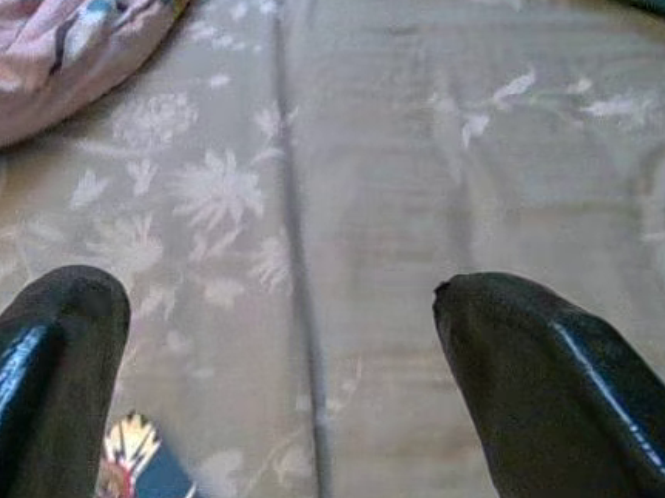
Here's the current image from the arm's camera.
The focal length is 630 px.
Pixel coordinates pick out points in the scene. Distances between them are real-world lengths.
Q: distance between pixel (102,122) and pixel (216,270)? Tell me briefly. ~219 millimeters
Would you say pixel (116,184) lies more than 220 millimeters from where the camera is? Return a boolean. true
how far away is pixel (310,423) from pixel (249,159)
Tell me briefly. Estimated: 252 millimeters.
